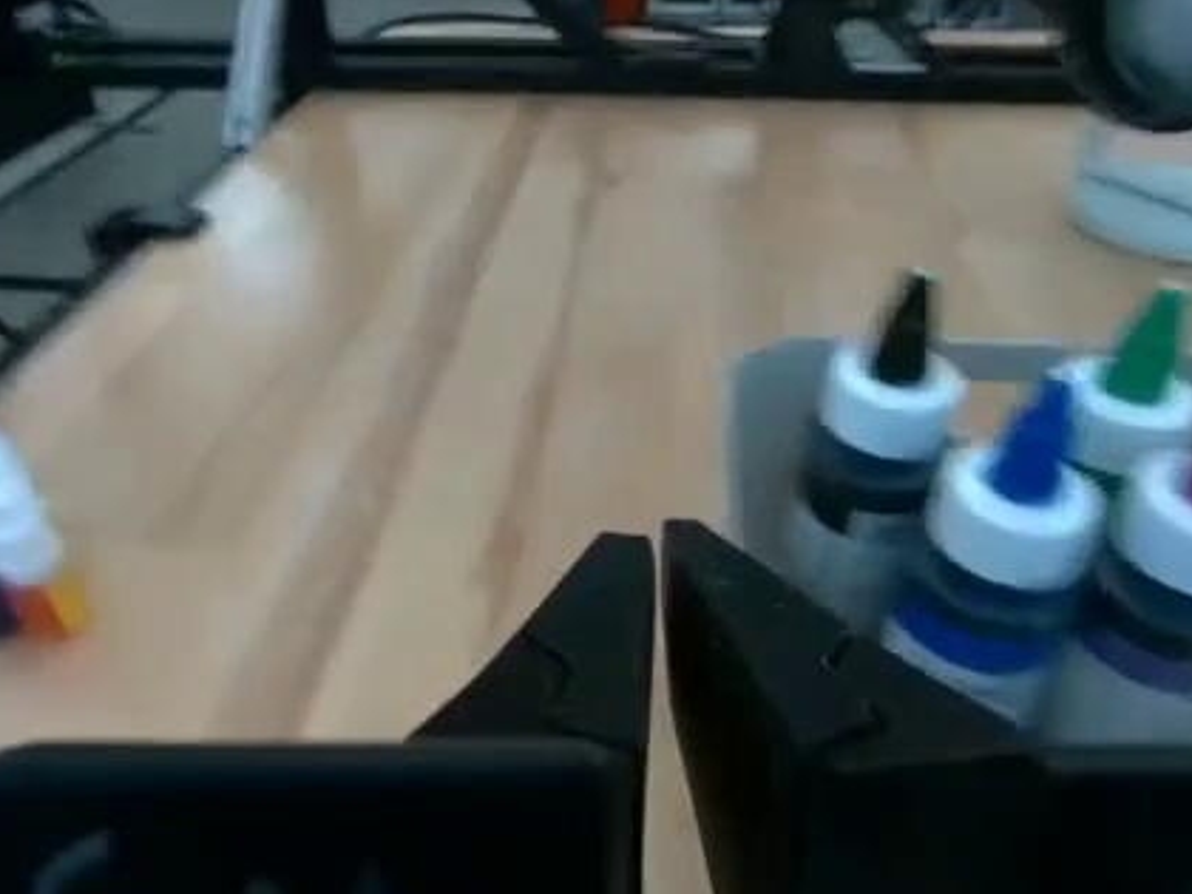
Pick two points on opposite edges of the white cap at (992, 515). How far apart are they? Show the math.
Real span ≈ 3.0 cm
Endpoints: (934, 498), (1095, 545)
Span in the image = √((1095 - 934)² + (545 - 498)²) = 168 px
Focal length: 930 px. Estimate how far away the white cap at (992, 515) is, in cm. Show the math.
Distance from the camera = focal length × real span / span in the image = 930 × 3.0 / 168 = 16.6 cm
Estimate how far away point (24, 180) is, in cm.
263.7
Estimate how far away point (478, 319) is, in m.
0.416
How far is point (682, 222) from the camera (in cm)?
49.1
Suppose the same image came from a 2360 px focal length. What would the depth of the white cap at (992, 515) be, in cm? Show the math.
Distance from the camera = focal length × real span / span in the image = 2360 × 3.0 / 168 = 42.1 cm
